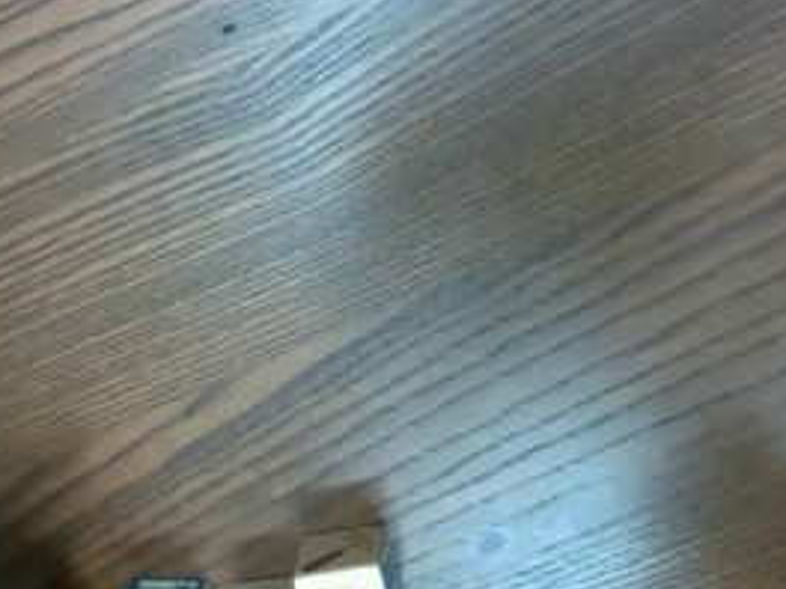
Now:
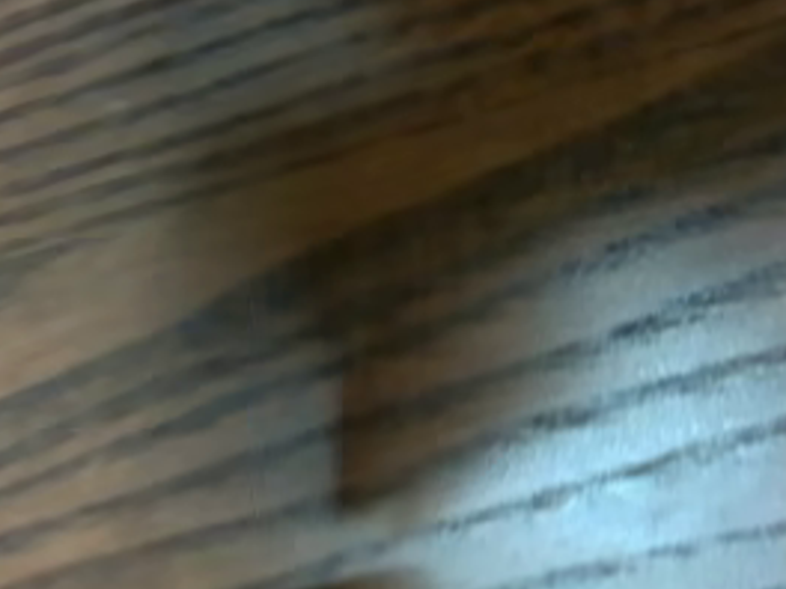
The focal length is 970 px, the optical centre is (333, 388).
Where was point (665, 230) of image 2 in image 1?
[399, 351]
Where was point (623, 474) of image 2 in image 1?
[407, 425]
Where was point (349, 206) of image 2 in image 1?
[315, 356]
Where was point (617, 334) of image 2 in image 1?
[394, 382]
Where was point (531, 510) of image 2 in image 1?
[383, 442]
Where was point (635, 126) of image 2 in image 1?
[384, 326]
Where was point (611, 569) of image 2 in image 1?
[412, 460]
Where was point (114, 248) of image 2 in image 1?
[249, 376]
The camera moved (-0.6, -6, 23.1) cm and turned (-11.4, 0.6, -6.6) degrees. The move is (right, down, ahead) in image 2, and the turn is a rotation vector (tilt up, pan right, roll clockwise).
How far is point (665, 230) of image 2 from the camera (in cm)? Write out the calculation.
In image 1: (399, 351)
Lens distortion: small
Without the rotation = (399, 351) rotated by (11.4, -0.6, 6.6) degrees = (406, 162)
Parallax in x = 406 - 665 = -259 px
Pixels from centre = 406 - 333 = 73 px
Depth = (focal length * move right - pixels from centre * move ahead) / parallax = (970 * (-0.6) - 73 * 23.1) / (-259) = (-582 - 1686.3) / (-259) = -2268.3 / (-259) = 8.8 cm
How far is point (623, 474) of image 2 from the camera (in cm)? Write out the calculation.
In image 1: (407, 425)
Lens distortion: small
Without the rotation = (407, 425) rotated by (11.4, -0.6, 6.6) degrees = (404, 239)
Parallax in y = 239 - 474 = -235 px
Pixels from centre = 239 - 388 = -149 px
Depth = (focal length * move down - pixels from centre * move ahead) / parallax = (970 * (-6) - (-149) * 23.1) / (-235) = (-5820 - (-3441.9)) / (-235) = -2378.1 / (-235) = 10.1 cm
